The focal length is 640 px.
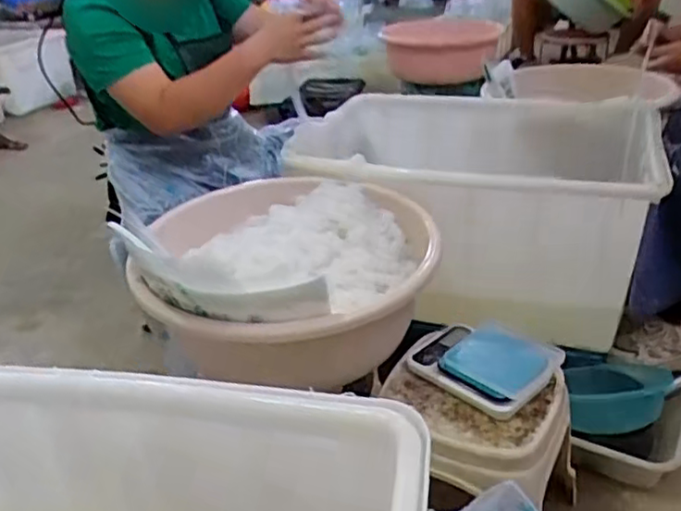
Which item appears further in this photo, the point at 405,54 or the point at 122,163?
the point at 405,54

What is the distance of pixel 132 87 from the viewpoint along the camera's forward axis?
4.147 ft

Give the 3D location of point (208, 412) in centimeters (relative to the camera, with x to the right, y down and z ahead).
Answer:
(-12.9, 15.3, 62.6)

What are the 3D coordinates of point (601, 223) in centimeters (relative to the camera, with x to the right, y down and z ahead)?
(43.6, -5.3, 106.8)

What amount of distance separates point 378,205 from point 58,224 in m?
0.83

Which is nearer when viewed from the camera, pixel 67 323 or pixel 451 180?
pixel 451 180

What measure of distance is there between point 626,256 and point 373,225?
0.46 m

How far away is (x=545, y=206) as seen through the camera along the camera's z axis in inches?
40.88

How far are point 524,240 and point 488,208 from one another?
0.08 m

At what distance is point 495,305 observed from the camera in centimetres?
120.0

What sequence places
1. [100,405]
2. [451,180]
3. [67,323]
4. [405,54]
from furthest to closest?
[405,54] > [67,323] > [451,180] > [100,405]

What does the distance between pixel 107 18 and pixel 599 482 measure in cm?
115.7

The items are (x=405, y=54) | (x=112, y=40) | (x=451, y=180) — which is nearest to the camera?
(x=451, y=180)

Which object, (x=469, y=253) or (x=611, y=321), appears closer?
(x=469, y=253)

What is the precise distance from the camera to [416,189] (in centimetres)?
107.2

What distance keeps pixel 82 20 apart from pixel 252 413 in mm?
889

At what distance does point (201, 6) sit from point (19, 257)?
0.71 m

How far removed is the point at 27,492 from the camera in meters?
0.76

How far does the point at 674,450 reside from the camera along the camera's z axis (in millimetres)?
1019

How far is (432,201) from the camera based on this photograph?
42.31 inches

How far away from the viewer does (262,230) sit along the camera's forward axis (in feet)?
3.23

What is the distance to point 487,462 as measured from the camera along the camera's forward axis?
80.3 centimetres

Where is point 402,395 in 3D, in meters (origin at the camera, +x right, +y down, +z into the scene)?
(0.088, 0.197, 0.903)
